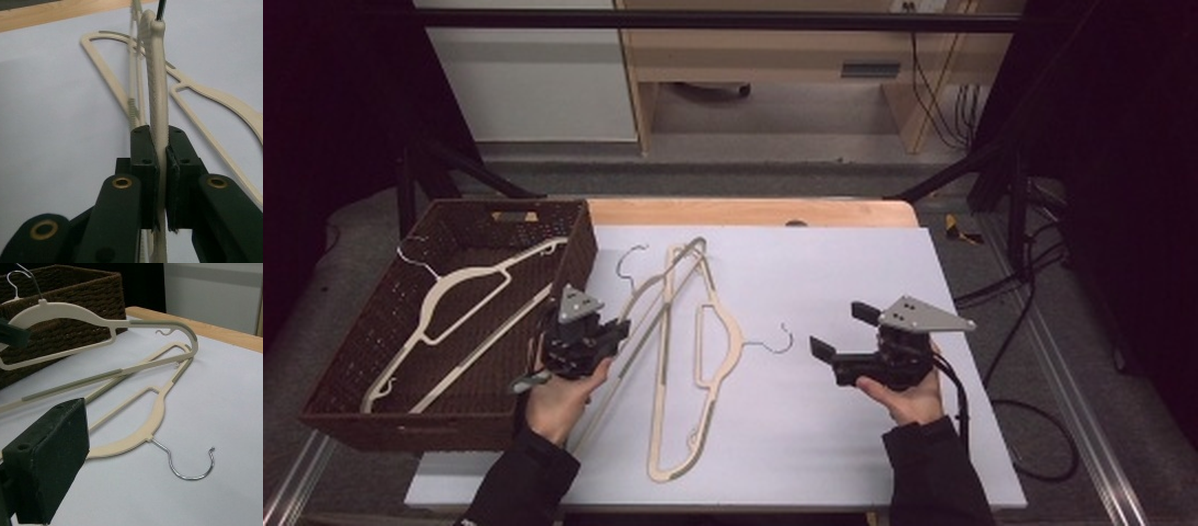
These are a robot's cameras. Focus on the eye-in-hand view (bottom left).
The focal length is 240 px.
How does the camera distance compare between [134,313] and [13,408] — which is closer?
[13,408]

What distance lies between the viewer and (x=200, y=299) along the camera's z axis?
153.8 centimetres

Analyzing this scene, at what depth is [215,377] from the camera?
35.5cm

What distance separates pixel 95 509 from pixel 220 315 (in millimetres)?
1536

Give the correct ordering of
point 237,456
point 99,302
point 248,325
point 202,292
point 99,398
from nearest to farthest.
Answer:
point 237,456 < point 99,398 < point 99,302 < point 248,325 < point 202,292

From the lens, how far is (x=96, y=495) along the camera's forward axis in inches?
9.49

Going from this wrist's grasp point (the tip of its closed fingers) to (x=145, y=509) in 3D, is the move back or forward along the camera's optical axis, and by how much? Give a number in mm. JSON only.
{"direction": "forward", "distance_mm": 110}

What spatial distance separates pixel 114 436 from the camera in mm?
299

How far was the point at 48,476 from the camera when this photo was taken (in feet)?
0.236

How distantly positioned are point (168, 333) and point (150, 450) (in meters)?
0.298

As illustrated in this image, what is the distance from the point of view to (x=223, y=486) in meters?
0.220

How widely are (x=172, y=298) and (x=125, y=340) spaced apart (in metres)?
1.365

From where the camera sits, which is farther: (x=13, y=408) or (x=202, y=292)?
(x=202, y=292)

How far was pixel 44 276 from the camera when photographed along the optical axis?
0.633 meters

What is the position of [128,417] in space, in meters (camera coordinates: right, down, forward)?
(-0.002, 0.031, 0.320)

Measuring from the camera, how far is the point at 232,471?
229 mm

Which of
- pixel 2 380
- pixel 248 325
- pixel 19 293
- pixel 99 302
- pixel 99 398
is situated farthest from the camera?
pixel 248 325

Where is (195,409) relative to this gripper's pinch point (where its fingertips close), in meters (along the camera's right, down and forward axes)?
(0.061, 0.013, 0.200)

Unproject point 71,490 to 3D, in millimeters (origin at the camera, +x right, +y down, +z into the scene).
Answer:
(-59, 97, 252)

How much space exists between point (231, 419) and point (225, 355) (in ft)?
0.510

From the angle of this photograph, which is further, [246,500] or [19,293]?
[19,293]

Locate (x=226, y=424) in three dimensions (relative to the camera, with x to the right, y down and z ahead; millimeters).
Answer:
(116, 37, 278)

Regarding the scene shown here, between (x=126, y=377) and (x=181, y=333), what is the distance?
18.0 cm

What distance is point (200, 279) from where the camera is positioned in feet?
4.799

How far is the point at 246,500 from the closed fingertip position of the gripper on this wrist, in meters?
0.154

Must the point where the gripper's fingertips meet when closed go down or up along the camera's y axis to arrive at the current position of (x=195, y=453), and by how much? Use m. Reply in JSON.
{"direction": "down", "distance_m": 0.058}

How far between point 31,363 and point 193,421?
0.262 m
